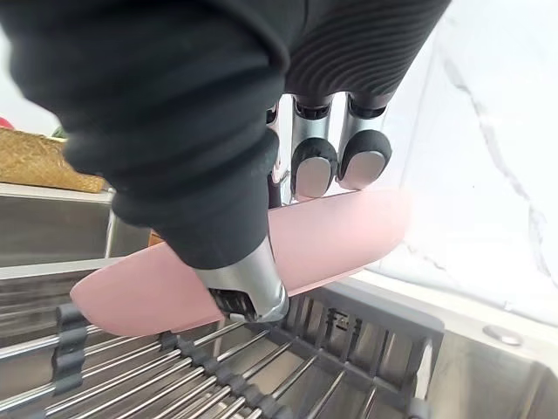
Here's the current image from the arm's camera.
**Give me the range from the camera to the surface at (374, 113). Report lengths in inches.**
4.6 in

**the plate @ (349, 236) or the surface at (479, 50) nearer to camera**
the plate @ (349, 236)

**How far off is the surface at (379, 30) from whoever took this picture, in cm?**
6.3 cm

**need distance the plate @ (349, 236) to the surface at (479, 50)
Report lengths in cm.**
36.7 cm

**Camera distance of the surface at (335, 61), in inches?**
3.0 in

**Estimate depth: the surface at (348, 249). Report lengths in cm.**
12.4 cm

